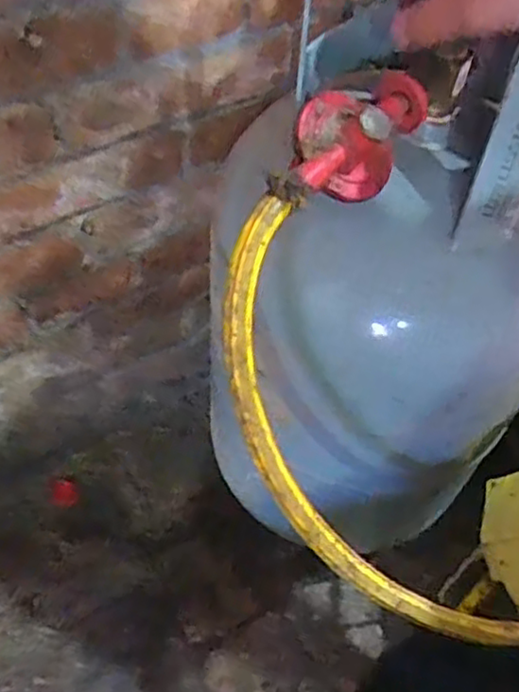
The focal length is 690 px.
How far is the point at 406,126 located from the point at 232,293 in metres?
0.173

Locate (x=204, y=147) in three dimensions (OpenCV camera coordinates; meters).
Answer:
(-0.055, -0.201, 0.693)

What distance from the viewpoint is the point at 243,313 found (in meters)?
0.354

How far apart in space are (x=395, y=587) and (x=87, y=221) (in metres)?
0.432

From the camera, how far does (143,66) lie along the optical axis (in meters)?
0.584

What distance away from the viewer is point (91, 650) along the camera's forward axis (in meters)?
0.796

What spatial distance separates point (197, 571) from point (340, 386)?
1.405ft

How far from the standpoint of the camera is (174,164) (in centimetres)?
68.7

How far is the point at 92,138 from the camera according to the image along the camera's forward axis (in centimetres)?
61.0

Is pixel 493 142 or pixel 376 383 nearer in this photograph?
pixel 493 142

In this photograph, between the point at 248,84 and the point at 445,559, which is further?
the point at 445,559

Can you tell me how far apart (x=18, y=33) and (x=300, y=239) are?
266 millimetres

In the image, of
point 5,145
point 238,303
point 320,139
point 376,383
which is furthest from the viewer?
point 5,145

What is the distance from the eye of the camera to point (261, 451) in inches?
15.10

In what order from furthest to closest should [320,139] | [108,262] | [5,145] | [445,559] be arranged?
[445,559] > [108,262] > [5,145] > [320,139]

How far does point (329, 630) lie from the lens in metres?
0.791

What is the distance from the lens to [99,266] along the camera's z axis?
717mm

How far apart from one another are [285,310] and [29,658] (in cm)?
55.0

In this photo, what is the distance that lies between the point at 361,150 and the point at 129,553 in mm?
620

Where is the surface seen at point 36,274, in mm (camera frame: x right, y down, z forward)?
(-213, -70, 671)

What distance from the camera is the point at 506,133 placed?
1.216 feet

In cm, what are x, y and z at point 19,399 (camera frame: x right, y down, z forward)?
(-26.5, 5.9, 78.3)

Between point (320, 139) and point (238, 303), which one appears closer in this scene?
point (238, 303)
